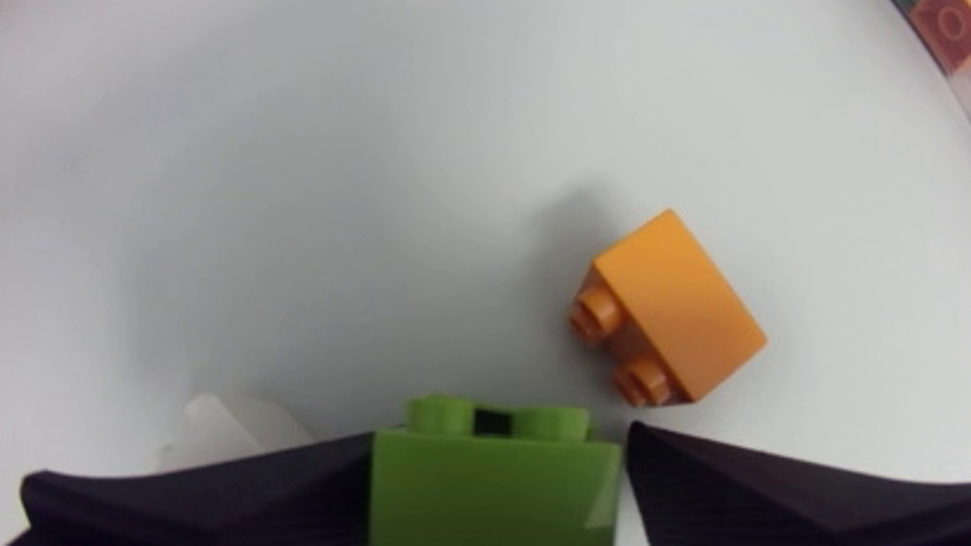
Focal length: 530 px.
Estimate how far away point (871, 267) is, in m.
0.129
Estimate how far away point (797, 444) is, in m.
0.117
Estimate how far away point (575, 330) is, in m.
0.116
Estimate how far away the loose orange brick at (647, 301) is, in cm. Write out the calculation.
Real span ≈ 3.1 cm
Endpoints: (607, 247), (713, 389)
Span in pixels = sqrt((713 - 607)^2 + (389 - 247)^2) = 177 px
Distance from the camera = focal length * real span / span in pixels = 530 * 3.1 / 177 = 9.3 cm
